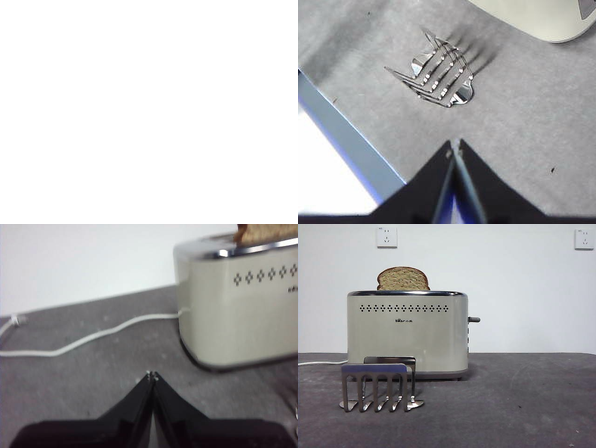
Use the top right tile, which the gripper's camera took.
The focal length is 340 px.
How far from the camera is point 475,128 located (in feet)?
1.424

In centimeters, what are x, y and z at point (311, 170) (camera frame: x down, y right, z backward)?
(8.8, -20.4, -53.3)

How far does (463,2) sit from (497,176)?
0.436 metres

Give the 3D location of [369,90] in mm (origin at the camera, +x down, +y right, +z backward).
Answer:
(-33, -119, -528)

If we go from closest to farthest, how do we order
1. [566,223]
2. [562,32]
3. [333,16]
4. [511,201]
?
[566,223]
[511,201]
[562,32]
[333,16]

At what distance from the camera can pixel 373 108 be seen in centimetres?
51.4

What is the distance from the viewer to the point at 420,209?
0.083 meters

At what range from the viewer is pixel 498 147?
0.415 metres

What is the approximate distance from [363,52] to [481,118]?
242 millimetres

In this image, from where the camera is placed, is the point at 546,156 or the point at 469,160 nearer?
the point at 469,160

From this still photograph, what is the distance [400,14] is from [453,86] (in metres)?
0.170

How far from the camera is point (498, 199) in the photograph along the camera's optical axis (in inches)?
3.47

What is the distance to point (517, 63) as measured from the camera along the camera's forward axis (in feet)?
1.420

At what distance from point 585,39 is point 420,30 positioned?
0.789 ft

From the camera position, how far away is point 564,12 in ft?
1.107

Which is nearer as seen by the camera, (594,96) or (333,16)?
(594,96)

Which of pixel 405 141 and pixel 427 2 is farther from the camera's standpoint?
pixel 427 2

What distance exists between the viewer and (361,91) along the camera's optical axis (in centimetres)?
53.4

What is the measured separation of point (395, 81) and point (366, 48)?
0.301 ft

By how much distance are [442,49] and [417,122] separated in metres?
0.111

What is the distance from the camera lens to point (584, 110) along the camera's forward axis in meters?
0.382

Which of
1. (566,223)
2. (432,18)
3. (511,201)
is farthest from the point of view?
(432,18)

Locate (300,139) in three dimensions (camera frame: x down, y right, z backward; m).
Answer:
(0.044, -0.235, -0.562)
